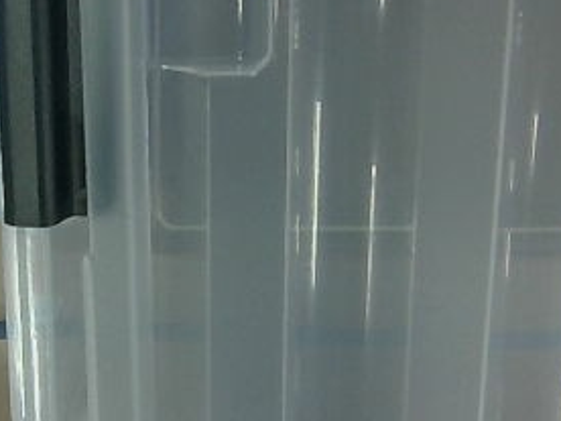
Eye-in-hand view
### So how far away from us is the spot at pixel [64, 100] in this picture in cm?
26

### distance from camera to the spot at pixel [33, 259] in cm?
27

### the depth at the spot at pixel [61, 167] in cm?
26

